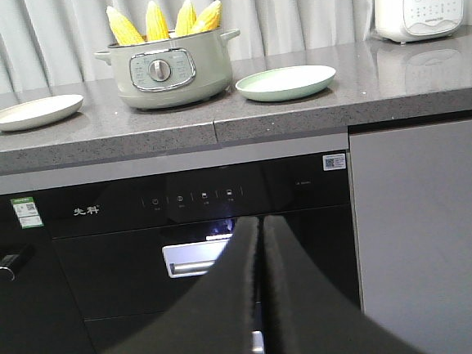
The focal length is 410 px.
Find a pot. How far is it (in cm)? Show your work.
Location: (169, 72)
Edge pixels: (166, 39), (176, 105)
Apparent size = sqrt((176 - 166)^2 + (105 - 39)^2) = 67 px
Actual size: about 12.4 cm
Distance from the camera = focal length * actual size / apparent size = 410 * 12.4 / 67 = 75.9 cm
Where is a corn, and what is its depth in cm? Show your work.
Location: (126, 34)
Edge pixels: (113, 33), (129, 21)
Apparent size = sqrt((129 - 113)^2 + (33 - 21)^2) = 20 px
Actual size: about 4.1 cm
Distance from the camera = focal length * actual size / apparent size = 410 * 4.1 / 20 = 84.0 cm
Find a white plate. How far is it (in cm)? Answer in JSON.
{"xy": [257, 83], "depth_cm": 85.8}
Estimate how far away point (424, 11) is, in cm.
102.6
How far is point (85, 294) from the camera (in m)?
0.86
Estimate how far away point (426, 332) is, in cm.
87.3
